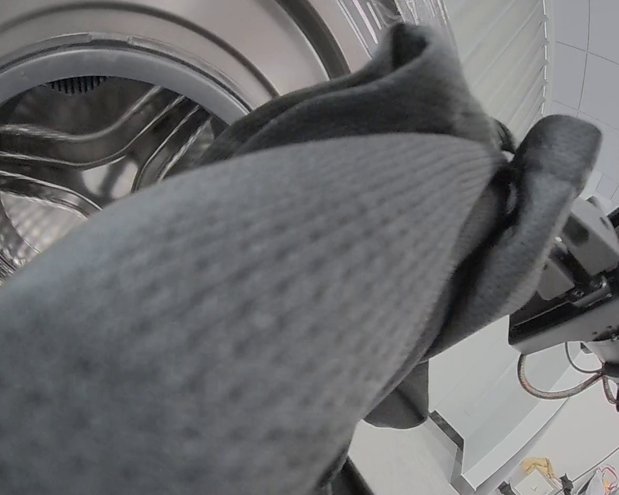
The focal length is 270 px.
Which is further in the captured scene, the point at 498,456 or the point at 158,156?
the point at 498,456

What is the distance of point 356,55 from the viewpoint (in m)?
0.180

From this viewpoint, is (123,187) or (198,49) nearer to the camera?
(198,49)

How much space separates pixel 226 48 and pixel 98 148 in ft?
1.042

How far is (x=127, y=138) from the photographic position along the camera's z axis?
0.349 m

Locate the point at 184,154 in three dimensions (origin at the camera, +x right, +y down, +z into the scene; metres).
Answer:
(-0.204, -0.159, 0.421)

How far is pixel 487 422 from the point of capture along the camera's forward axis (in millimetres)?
1709

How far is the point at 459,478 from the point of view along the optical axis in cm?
114.3

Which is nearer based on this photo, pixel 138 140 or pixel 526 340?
pixel 526 340

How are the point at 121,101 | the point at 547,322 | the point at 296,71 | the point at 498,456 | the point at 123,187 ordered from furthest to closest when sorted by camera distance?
the point at 498,456, the point at 123,187, the point at 121,101, the point at 296,71, the point at 547,322

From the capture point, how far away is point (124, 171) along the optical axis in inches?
14.59

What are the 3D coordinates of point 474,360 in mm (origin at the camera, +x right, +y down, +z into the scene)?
(1430, 924, 1981)

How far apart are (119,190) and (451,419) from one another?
2719 mm

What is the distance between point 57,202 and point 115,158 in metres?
0.117

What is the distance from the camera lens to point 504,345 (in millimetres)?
1894

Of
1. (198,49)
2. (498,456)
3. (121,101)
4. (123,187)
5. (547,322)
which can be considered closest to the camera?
(547,322)

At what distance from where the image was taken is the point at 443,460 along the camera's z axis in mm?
1422

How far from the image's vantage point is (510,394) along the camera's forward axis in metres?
1.771

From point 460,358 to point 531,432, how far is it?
1003 mm

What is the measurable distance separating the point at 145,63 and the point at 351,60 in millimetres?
137

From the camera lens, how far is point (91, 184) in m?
0.351

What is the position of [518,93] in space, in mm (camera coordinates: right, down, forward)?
(1412, -1105, 1487)

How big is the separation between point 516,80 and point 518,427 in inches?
83.84
